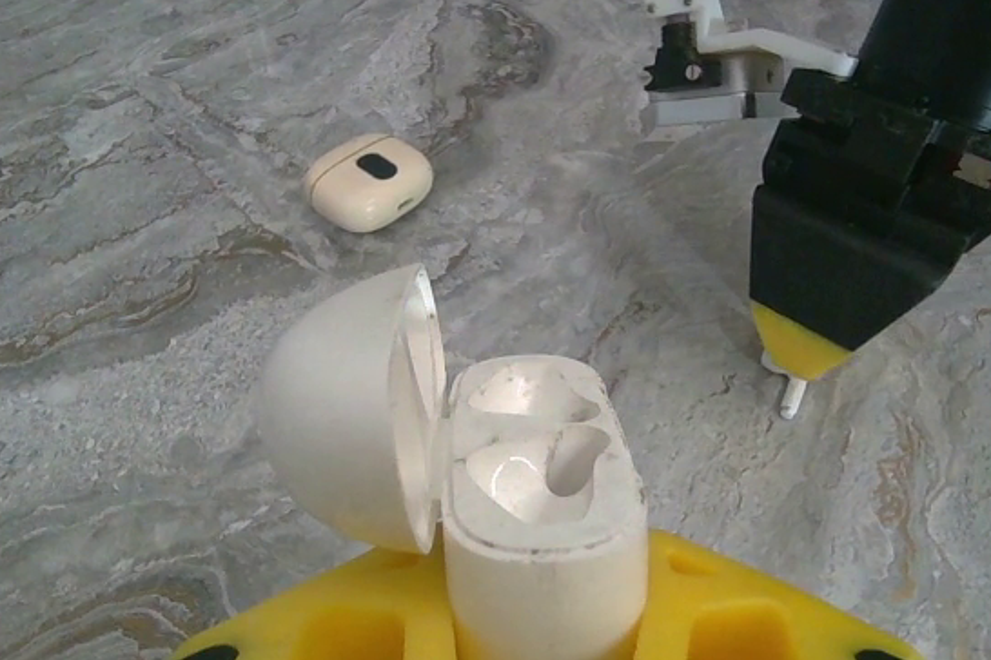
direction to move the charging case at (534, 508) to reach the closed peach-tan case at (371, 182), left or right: left
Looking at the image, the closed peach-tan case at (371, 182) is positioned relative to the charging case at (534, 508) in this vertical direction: up.
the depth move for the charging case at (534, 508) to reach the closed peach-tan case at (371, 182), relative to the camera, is farther
